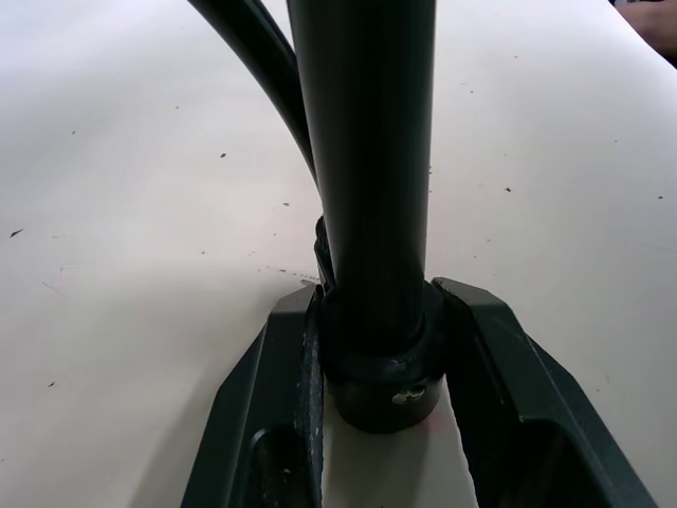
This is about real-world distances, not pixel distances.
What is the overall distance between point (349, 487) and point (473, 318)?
4.6 centimetres

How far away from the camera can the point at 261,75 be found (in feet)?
0.227

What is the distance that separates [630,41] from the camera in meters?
0.241

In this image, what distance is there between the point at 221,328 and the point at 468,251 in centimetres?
7.7

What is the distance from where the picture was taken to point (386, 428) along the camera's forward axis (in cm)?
8.8

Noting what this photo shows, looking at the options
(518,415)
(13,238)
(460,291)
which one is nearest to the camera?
(518,415)

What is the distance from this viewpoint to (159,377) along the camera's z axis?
0.104 metres

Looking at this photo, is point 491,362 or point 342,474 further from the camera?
point 342,474

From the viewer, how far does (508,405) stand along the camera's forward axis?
0.198ft

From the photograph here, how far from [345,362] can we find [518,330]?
1.22 inches

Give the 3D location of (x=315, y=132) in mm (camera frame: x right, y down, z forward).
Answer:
(-4, -17, 59)

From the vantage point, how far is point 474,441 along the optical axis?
2.77 inches

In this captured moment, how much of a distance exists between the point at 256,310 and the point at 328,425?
1.54 inches

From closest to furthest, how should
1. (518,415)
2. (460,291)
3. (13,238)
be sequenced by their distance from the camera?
(518,415) → (460,291) → (13,238)

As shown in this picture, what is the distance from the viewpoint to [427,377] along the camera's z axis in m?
0.076

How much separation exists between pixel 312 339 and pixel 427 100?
0.042 metres

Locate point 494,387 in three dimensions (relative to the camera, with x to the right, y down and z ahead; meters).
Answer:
(0.023, 0.021, 0.062)

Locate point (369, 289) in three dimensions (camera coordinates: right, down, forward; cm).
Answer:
(0.5, 0.6, 6.9)

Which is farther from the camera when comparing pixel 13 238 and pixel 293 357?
pixel 13 238

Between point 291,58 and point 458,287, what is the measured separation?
0.176 ft

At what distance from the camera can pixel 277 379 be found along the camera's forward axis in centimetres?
6.3

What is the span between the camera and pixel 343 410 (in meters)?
0.089

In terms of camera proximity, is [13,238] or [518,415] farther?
[13,238]
